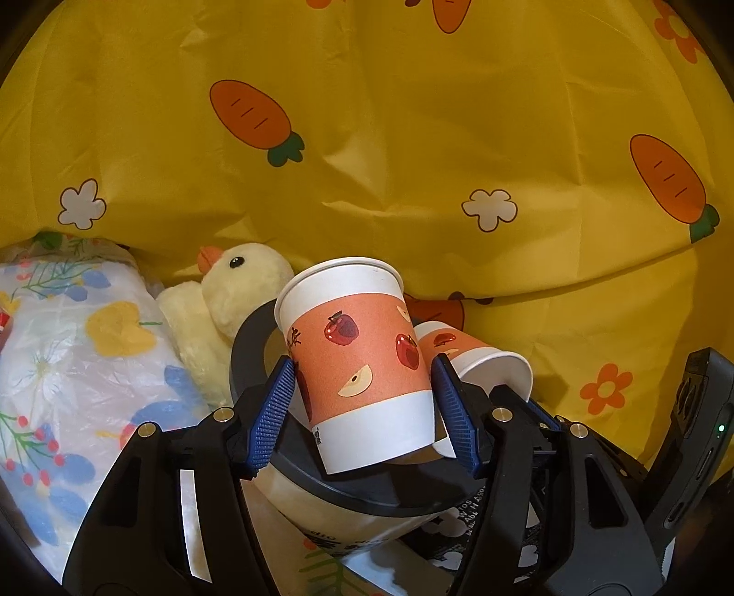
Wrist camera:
Taking depth into account, what's the distance between the spot at pixel x=452, y=107 and the yellow carrot-print cloth at x=413, y=138 (centimetres)? -> 6.2
How far is it from the orange apple-print paper cup at x=363, y=367 over to the plush duck at x=230, y=294 (centimetres)? -> 23.2
Tell me how far into the scene the small bin at x=367, y=493 sits, measured from the camera. Give it in centimetres. -> 10.5
the depth at the orange apple-print paper cup at x=363, y=367 (centimetres)? -> 10.1
